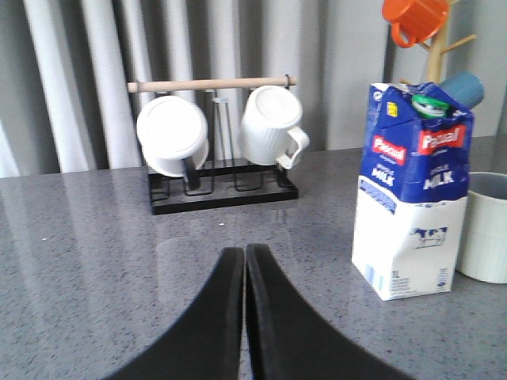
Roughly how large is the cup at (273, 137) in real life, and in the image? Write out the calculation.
Real size ≈ 11.3 cm
Edges: (267, 164), (286, 89)
Size in the image = √((286 − 267)² + (164 − 89)²) = 77 px
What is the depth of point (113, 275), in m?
0.42
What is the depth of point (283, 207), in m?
0.56
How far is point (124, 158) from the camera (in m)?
0.71
